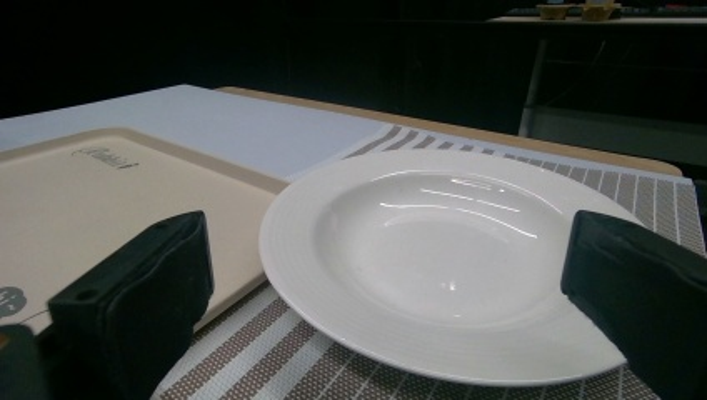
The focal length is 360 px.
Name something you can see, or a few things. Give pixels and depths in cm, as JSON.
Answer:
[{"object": "plate", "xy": [434, 250], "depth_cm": 22.6}, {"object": "mat", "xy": [274, 359], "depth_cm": 16.8}]

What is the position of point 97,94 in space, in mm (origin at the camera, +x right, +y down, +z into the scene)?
(-507, -210, 714)

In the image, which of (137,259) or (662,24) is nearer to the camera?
(137,259)

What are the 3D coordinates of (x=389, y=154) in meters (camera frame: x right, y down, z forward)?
(0.030, -0.037, 0.294)

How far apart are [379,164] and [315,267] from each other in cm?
12.6

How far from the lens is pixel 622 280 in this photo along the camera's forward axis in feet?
0.237

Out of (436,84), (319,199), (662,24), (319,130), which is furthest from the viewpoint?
(436,84)

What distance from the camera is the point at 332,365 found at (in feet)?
0.539

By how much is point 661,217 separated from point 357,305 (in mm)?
259

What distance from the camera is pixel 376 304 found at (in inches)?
6.92

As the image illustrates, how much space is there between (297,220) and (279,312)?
0.053 m

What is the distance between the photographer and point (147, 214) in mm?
283

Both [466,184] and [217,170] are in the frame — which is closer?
[466,184]

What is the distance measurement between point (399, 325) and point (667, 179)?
32.8cm

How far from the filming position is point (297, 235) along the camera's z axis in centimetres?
20.3

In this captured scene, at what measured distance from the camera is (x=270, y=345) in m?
0.175

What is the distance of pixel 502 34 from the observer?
3.684ft

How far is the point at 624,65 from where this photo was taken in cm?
132.0
